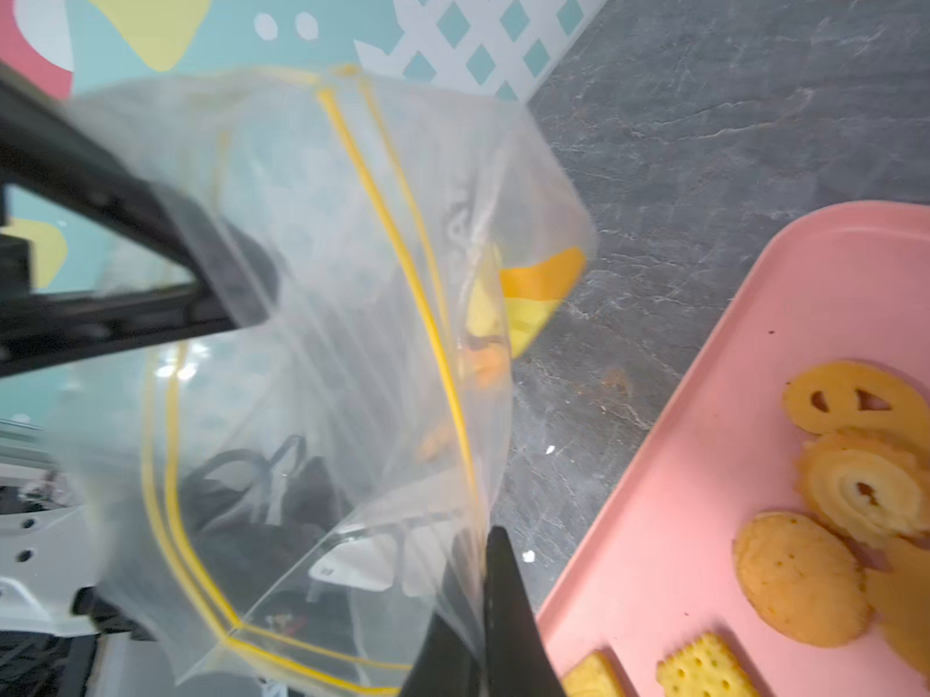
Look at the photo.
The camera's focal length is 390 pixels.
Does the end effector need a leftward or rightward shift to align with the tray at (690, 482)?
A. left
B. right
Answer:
B
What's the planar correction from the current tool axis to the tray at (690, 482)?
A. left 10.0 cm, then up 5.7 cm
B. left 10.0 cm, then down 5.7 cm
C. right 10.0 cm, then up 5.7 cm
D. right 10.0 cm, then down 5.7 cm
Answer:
D
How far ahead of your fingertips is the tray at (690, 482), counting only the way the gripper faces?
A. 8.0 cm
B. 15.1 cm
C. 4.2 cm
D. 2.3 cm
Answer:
A
